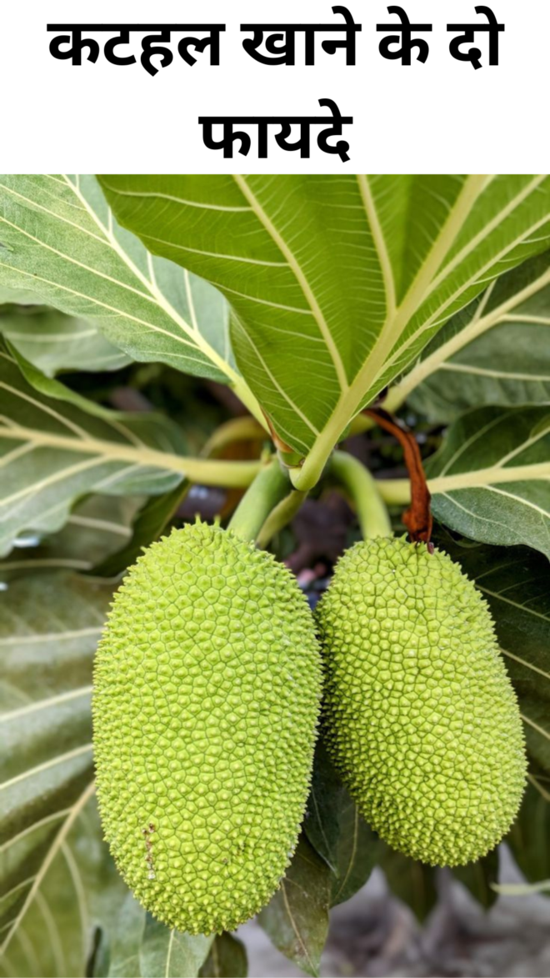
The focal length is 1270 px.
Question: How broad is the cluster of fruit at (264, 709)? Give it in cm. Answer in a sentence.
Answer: The cluster of fruit at (264, 709) is approximately 20.0 centimetres in width.

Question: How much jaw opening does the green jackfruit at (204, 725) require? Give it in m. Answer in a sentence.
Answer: The green jackfruit at (204, 725) is roughly 0.101 metres across.

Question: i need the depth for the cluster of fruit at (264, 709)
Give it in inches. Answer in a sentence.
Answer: In this image, the depth of the cluster of fruit at (264, 709) is roughly 23.3 inches.

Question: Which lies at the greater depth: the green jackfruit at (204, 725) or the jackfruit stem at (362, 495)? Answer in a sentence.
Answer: Looking at the green jackfruit at (204, 725) and the jackfruit stem at (362, 495), the one further back is the jackfruit stem.

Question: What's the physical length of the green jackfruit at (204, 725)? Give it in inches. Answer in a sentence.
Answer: The span of the green jackfruit at (204, 725) along its longest direction is 7.4 inches.

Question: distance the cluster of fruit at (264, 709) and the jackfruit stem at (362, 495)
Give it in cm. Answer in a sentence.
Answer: As the crow flies, the cluster of fruit at (264, 709) to the jackfruit stem at (362, 495) is 17.1 centimetres.

